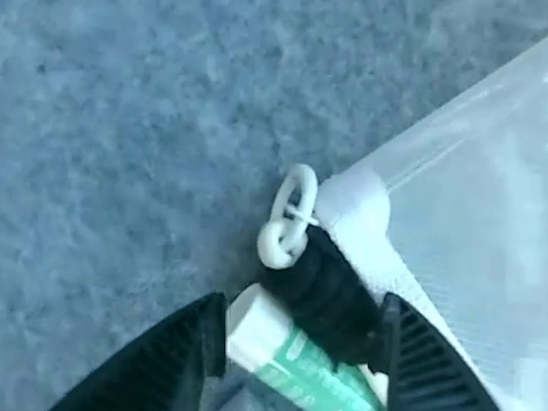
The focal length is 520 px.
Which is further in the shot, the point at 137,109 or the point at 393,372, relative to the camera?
the point at 137,109

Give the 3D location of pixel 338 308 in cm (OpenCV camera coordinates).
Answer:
(1.5, 2.4, 12.3)

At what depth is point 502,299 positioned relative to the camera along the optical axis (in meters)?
0.15

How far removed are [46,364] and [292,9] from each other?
11.7 centimetres

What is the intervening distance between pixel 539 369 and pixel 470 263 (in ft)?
0.14

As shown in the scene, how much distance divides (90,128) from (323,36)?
0.07m

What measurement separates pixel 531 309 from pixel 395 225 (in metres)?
0.05

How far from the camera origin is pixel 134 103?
13.4cm

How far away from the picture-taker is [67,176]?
0.443 ft

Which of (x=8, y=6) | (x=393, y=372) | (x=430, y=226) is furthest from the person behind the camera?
(x=430, y=226)

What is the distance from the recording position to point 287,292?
0.417 feet

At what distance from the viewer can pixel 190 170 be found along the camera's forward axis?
0.14 m

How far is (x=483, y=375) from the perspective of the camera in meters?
0.16

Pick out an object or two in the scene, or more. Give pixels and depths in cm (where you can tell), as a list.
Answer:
- white zipper pull ring [288,217]
- green-and-white tube [300,370]: 13.4 cm

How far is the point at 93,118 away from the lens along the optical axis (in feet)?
0.44

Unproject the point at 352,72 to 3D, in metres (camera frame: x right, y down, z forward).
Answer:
(0.021, -0.035, 0.138)

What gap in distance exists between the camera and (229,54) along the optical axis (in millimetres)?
134

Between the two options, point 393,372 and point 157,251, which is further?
point 157,251
